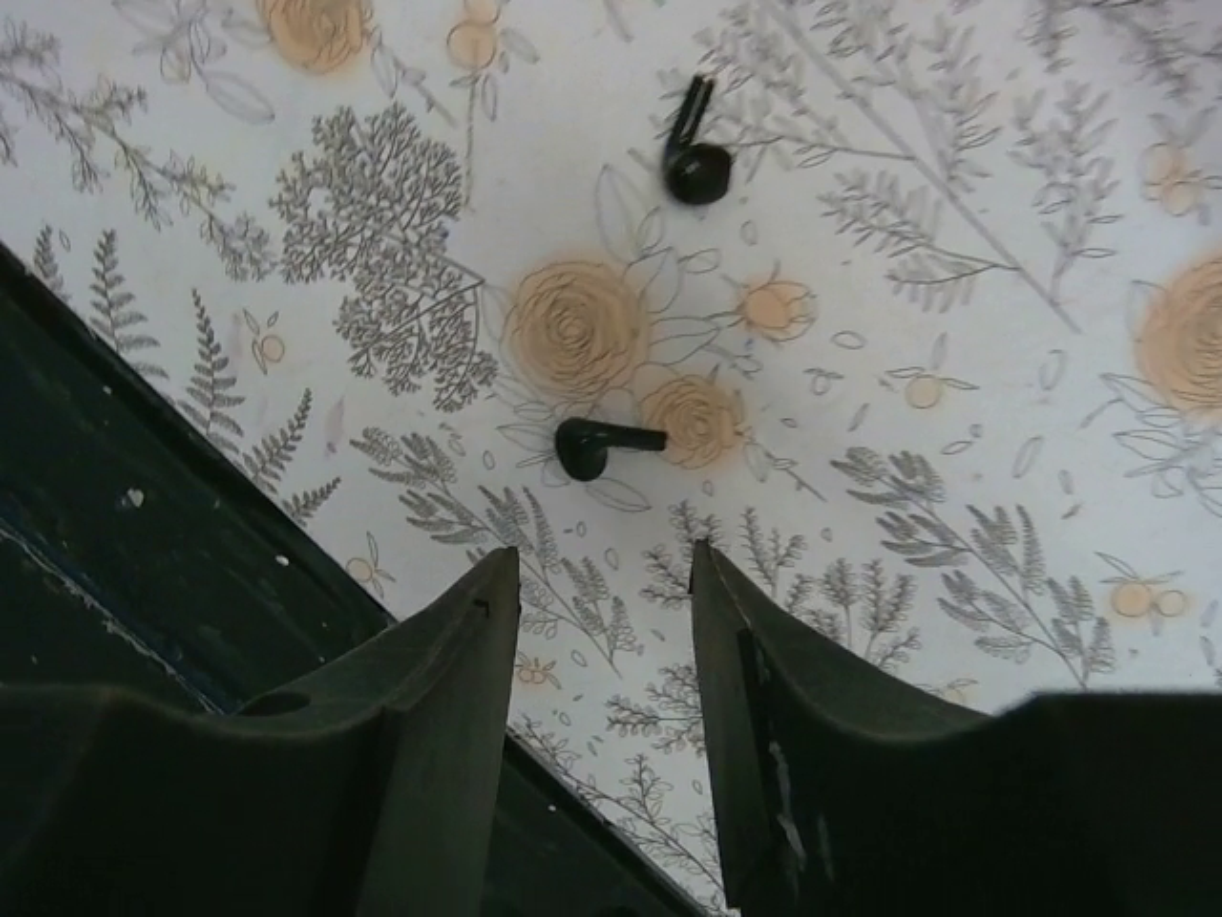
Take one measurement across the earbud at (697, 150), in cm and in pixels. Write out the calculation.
Real size ~ 3.2 cm
Edge pixels: (697, 75), (697, 205)
Size in the image = 205 - 75 = 130 px
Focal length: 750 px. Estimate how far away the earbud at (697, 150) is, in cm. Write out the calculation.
Depth = focal length * real size / size in the image = 750 * 3.2 / 130 = 18.5 cm
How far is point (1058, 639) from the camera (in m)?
0.223
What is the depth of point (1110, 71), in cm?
18.0
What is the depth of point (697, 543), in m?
0.150
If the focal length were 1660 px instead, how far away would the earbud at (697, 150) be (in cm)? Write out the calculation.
Depth = focal length * real size / size in the image = 1660 * 3.2 / 130 = 40.9 cm
